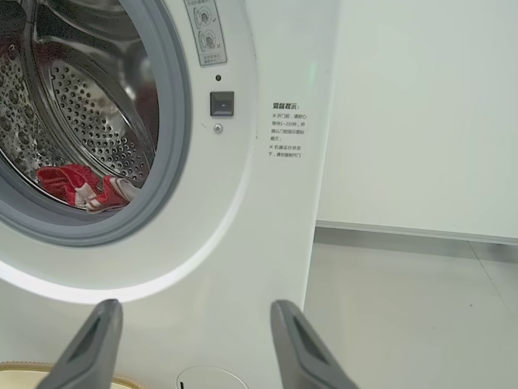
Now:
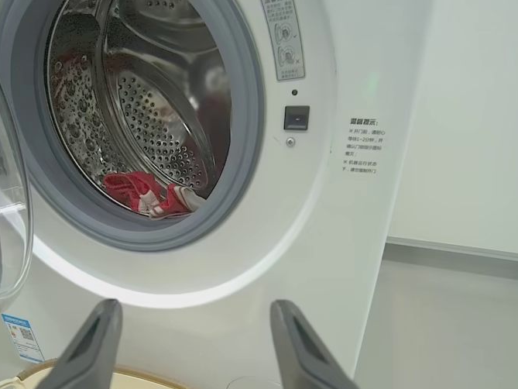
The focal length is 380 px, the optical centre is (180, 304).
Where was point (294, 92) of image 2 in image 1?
[218, 78]
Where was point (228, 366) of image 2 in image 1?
[177, 358]
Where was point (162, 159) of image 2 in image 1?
[103, 151]
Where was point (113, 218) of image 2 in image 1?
[48, 214]
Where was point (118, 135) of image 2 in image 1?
[54, 127]
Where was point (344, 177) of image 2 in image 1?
[271, 162]
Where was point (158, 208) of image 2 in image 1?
[95, 201]
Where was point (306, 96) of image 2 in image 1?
[229, 81]
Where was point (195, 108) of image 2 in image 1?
[132, 98]
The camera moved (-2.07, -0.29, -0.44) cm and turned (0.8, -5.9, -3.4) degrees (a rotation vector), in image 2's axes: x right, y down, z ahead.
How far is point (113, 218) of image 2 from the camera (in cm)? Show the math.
In image 1: (48, 214)
Lens distortion: small
Without the rotation = (48, 214) rotated by (-0.8, 5.9, 3.4) degrees = (96, 216)
Shift in x = 96 - 113 = -17 px
Pixels from centre = 96 - 180 = -84 px
Depth = (focal length · move right - pixels from centre · move ahead) / shift = (380 · (-2.07) - (-84) · (-0.44)) / (-17) = (-786.6 - 36.96) / (-17) = -823.56 / (-17) = 48.4 cm
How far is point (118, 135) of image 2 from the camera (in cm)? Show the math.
In image 1: (54, 127)
Lens distortion: small
Without the rotation = (54, 127) rotated by (-0.8, 5.9, 3.4) degrees = (107, 132)
Shift in x = 107 - 118 = -11 px
Pixels from centre = 107 - 180 = -73 px
Depth = (focal length · move right - pixels from centre · move ahead) / shift = (380 · (-2.07) - (-73) · (-0.44)) / (-11) = (-786.6 - 32.12) / (-11) = -818.72 / (-11) = 74.4 cm
